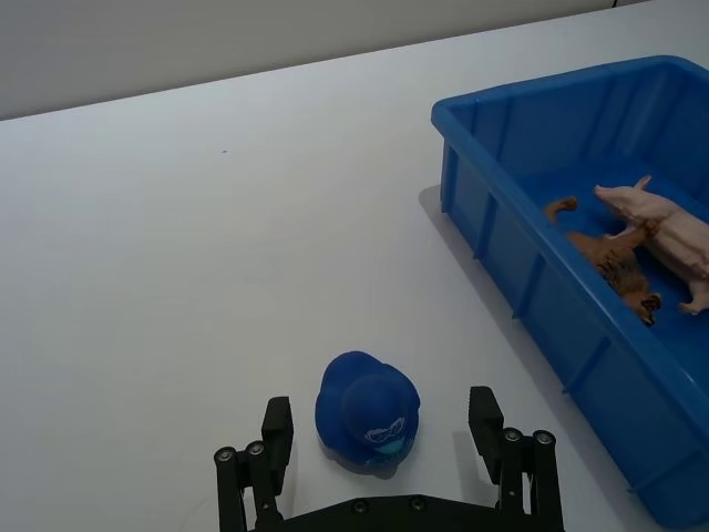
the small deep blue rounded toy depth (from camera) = 16.3 cm
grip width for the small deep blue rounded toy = 4.5 cm
